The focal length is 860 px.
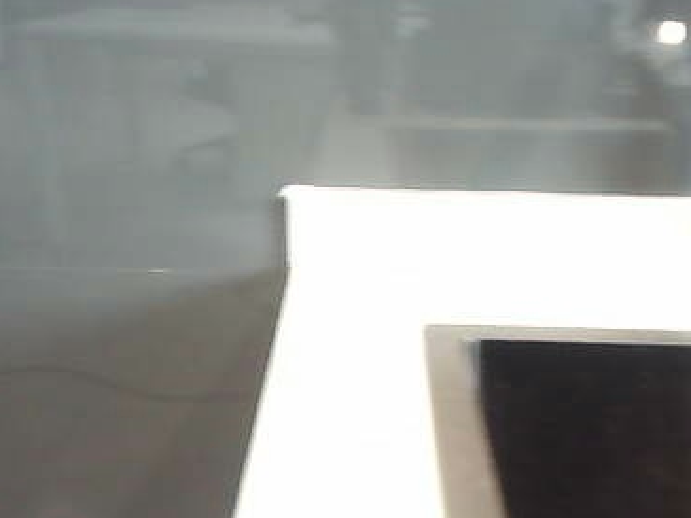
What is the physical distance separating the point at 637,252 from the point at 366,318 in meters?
0.230

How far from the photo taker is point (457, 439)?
39.1 centimetres

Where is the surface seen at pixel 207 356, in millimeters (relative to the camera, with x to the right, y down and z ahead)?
(-109, 77, 679)

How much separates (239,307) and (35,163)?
17.8 cm

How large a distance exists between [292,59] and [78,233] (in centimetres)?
20.4

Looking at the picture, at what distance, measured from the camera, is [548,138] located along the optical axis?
626 millimetres

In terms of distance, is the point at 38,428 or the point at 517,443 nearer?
the point at 517,443

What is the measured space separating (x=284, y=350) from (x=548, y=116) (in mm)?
269

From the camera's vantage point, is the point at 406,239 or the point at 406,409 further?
the point at 406,239

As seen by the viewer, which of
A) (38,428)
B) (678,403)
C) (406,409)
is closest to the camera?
(406,409)

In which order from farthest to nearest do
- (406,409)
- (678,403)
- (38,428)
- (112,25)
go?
(38,428) > (112,25) > (678,403) > (406,409)

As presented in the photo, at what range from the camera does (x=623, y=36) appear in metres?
0.601

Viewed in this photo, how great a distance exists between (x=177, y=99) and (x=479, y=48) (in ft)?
0.704

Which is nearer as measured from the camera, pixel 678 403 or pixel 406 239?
pixel 678 403

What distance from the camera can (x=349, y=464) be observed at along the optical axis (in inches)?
14.61

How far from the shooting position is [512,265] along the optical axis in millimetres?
645

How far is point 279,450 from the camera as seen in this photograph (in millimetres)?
382

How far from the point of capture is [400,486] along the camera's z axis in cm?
35.4

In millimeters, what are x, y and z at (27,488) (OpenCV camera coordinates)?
(-267, 194, 721)

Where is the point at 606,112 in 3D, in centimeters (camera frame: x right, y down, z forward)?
(18.6, -10.4, 61.8)

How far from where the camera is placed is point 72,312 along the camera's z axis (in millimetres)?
669

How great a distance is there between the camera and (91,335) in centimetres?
67.4

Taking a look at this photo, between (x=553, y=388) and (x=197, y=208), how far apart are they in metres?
0.294
